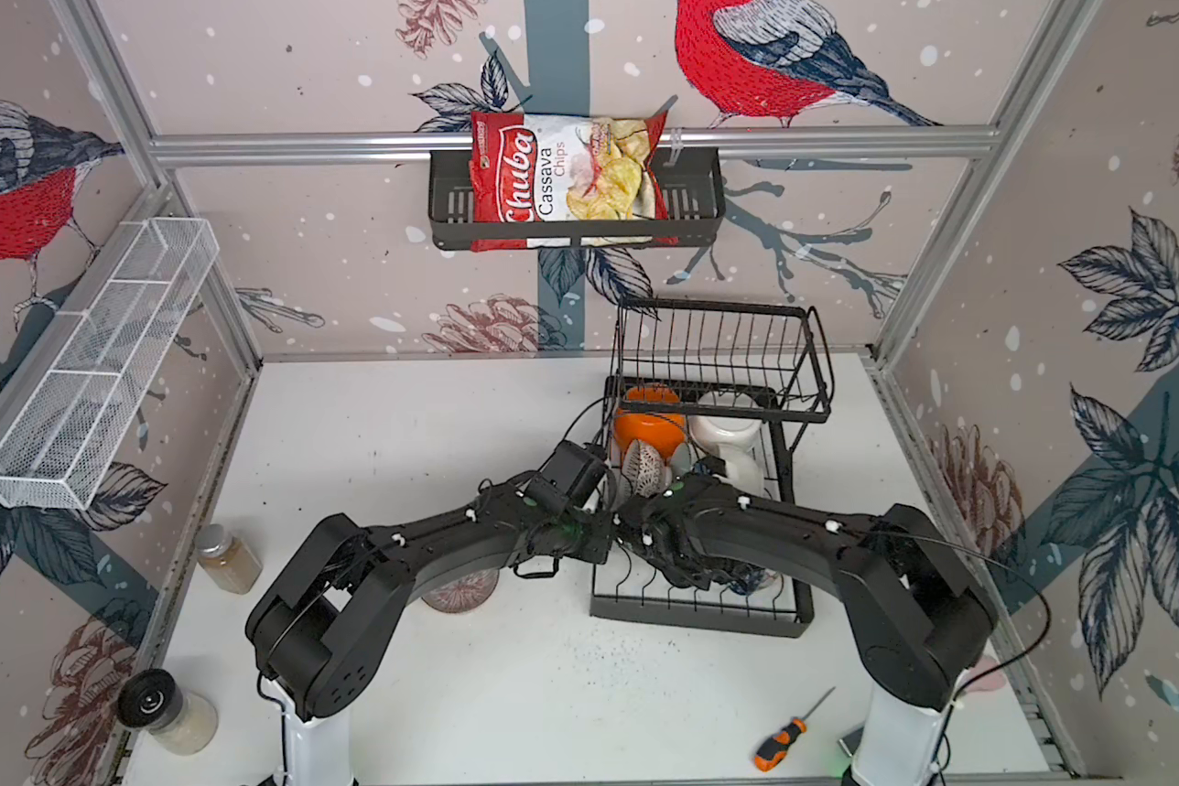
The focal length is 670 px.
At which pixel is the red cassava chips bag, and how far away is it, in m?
(523, 166), 0.882 m
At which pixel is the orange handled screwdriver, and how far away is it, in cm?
(774, 751), 79.0 cm
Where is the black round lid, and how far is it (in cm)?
(149, 686), 74.2 cm
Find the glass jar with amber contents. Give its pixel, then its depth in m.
(225, 558), 0.882 m
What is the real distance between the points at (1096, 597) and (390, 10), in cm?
113.3
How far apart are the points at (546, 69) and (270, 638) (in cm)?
78.3
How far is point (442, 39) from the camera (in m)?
0.869
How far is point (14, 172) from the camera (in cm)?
73.8
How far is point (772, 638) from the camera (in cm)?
87.9
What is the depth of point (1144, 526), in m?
0.742
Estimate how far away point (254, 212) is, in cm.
105.2
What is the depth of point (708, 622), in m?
0.890
